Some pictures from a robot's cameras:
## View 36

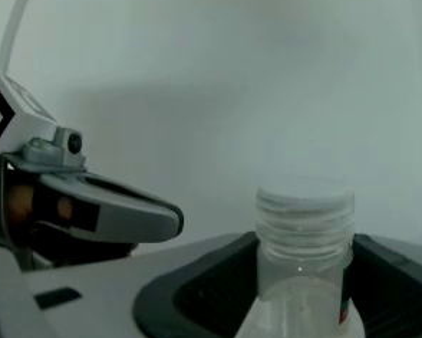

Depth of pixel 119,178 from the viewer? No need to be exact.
About 390mm.
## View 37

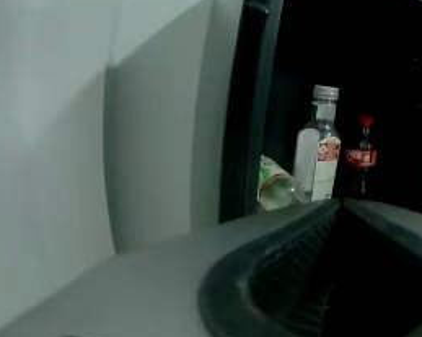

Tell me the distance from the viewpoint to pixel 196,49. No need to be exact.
About 514mm.
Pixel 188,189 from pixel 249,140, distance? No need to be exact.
About 433mm.
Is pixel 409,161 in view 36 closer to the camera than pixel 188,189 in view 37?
Yes.
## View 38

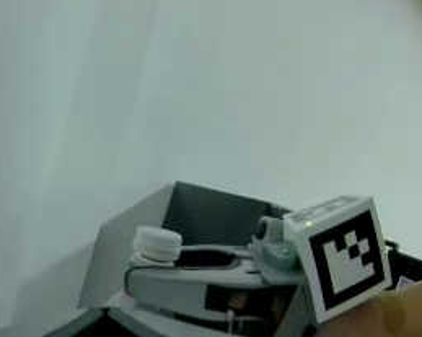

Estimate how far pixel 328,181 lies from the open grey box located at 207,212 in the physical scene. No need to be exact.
About 559mm.
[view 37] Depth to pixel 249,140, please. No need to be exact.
About 220mm.
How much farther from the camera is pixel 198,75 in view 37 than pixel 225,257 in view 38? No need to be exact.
310mm.
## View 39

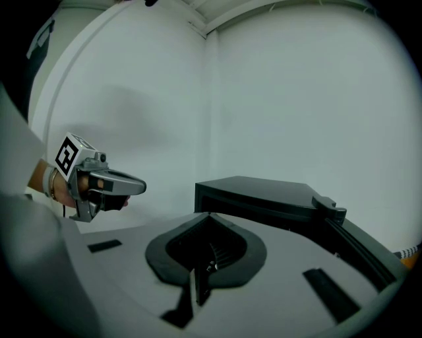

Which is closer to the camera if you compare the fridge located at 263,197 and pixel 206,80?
The fridge located at 263,197.
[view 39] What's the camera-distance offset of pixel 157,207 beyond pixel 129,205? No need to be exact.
About 128mm.
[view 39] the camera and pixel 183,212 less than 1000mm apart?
Yes.
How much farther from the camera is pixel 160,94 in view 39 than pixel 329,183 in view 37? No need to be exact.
142mm.
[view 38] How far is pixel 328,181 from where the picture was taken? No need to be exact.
About 975mm.
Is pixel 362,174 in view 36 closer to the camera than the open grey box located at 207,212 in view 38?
Yes.
